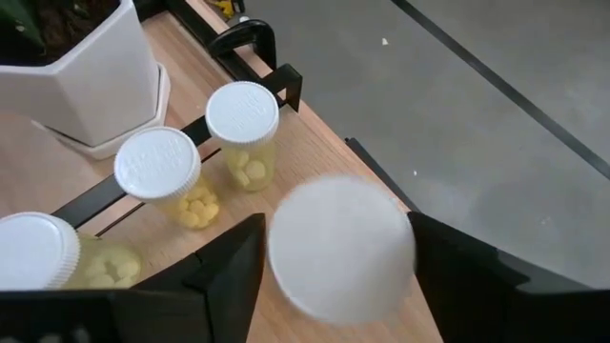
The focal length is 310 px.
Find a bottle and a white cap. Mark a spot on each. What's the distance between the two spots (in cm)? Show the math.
Bottle: at (242, 110), depth ≈ 11.2 cm
White cap: at (157, 161), depth ≈ 10.2 cm
Difference across the image ≈ 3.2 cm
Depth difference = 11.2 - 10.2 = 1.0 cm
Distance = sqrt(difference across the image^2 + depth difference^2) = sqrt(3.2^2 + 1.0^2) = 3.4 cm
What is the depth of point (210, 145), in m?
0.169
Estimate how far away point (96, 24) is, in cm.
22.5
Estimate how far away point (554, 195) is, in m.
1.308
